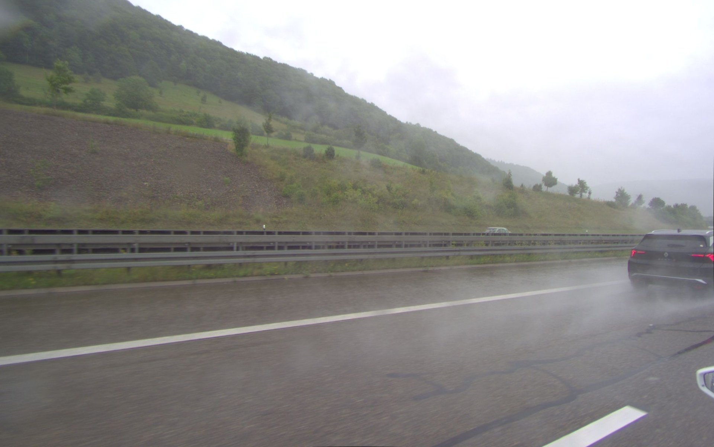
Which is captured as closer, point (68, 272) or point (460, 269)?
point (68, 272)

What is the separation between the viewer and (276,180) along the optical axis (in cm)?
4225

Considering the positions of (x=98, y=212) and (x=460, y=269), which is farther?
(x=98, y=212)

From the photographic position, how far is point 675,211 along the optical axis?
7.37m

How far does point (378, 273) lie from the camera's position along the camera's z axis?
1234cm

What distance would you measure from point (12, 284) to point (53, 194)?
2643 cm

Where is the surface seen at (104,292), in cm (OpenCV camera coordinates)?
(-583, 146, 836)

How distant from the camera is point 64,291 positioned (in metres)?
7.99

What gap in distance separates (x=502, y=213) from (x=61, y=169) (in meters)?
53.1

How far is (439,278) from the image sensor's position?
44.8ft

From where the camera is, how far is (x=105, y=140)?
38899 mm

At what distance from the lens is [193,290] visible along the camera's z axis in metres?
9.44

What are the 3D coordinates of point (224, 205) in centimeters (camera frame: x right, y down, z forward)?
(-1244, -187, 3373)

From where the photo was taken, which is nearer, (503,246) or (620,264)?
(620,264)

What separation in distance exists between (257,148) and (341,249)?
4109 cm

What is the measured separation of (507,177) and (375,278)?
6906 centimetres

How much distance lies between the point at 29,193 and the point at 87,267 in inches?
1050

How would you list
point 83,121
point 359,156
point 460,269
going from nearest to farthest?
point 460,269 < point 83,121 < point 359,156

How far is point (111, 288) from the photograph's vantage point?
8.42 metres

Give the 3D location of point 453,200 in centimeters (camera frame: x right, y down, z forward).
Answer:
(1310, -337, 5093)

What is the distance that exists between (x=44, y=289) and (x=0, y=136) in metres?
37.8

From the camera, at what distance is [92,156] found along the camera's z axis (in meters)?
35.0

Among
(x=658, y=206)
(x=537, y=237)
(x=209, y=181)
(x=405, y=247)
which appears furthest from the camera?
(x=209, y=181)
